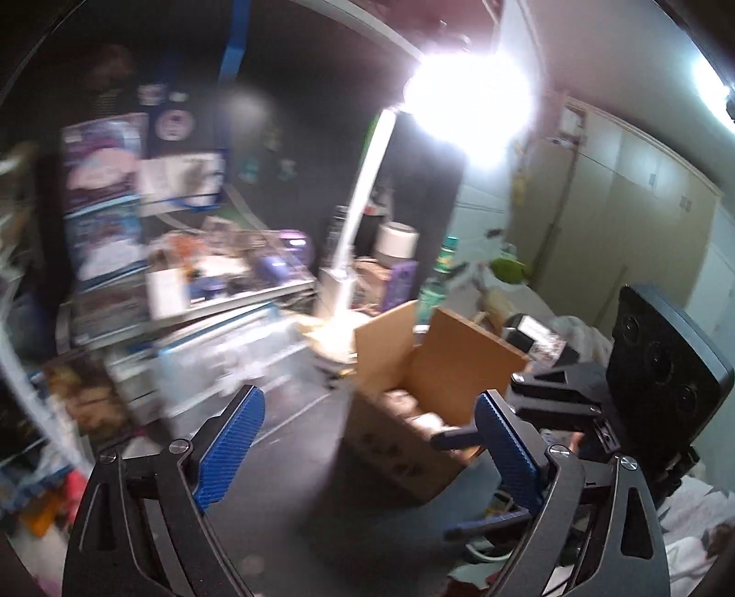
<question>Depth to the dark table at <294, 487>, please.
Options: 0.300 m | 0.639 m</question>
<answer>0.300 m</answer>
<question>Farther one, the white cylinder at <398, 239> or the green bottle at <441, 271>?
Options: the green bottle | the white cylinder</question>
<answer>the white cylinder</answer>
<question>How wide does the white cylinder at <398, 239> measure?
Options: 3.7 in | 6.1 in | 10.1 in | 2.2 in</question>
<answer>3.7 in</answer>
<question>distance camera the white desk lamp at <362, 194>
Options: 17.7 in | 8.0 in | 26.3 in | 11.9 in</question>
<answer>17.7 in</answer>
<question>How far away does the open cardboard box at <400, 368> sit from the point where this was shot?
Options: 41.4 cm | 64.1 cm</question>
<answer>41.4 cm</answer>
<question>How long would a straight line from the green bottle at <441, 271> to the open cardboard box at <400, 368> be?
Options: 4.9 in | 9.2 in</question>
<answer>9.2 in</answer>
